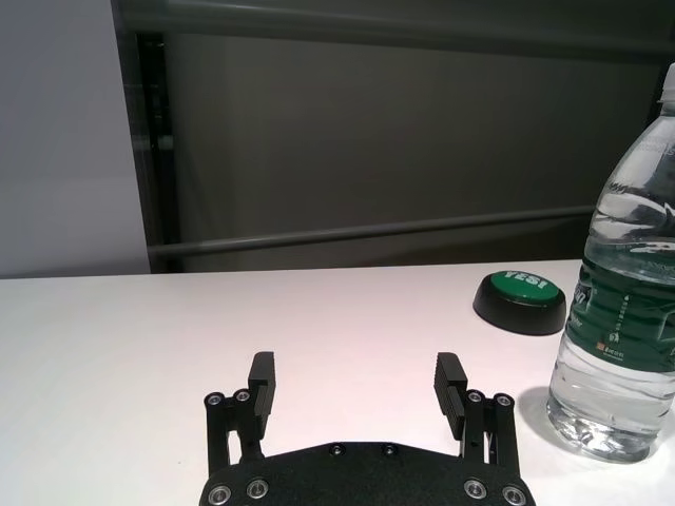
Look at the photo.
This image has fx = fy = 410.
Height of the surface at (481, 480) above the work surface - 0.119 metres
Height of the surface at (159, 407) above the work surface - 0.000 metres
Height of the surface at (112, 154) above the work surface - 0.134 metres
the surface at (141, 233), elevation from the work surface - 0.044 metres
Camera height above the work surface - 0.205 metres
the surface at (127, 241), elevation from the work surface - 0.035 metres
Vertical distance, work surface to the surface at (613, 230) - 0.140 metres
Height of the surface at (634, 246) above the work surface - 0.134 metres
